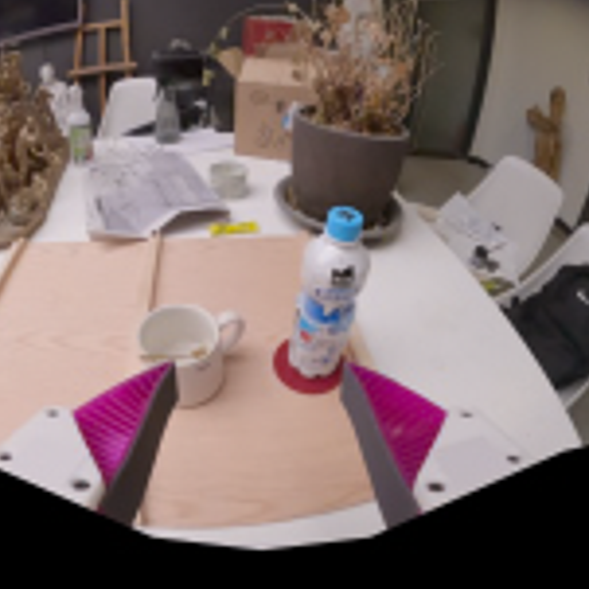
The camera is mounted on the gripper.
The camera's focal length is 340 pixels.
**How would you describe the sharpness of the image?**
The image is somewhat blurry and lacks fine detail.

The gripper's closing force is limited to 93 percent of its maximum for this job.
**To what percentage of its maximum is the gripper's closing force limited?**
The closing force is limited to 93 percent of its maximum.

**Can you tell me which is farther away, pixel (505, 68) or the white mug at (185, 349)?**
pixel (505, 68)

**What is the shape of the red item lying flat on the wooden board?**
Round and flat

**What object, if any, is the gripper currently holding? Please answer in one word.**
Nothing

